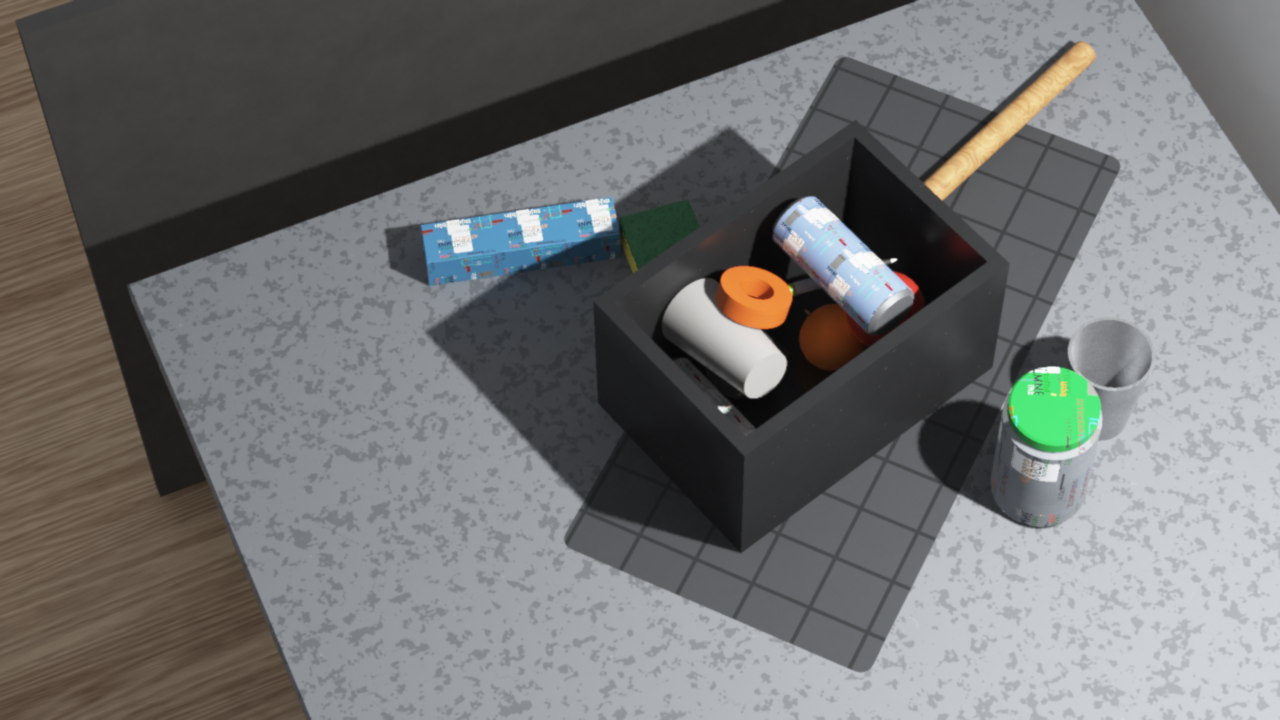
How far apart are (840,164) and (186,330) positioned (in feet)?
2.03

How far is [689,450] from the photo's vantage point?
258.4 cm

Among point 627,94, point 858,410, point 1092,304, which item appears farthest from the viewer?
point 627,94

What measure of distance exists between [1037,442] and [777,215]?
0.32 metres

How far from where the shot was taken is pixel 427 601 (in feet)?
8.55

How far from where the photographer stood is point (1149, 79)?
2.90 meters

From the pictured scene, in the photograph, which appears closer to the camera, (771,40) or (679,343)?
(679,343)

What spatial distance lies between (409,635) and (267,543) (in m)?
0.16

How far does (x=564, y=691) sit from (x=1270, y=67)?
910mm

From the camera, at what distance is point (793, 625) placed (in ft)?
8.50

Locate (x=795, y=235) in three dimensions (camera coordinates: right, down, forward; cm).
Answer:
(13.6, -10.9, 261.5)

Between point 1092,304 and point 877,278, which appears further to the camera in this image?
point 1092,304

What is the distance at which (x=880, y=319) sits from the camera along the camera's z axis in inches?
101.54

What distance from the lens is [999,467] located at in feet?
8.53

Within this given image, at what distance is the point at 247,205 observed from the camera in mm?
3130

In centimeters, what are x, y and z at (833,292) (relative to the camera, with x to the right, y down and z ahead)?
(16.8, -5.9, 260.1)

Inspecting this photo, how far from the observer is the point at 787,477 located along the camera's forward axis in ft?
8.46

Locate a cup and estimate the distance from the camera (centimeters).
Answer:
(722,340), 259.8 centimeters
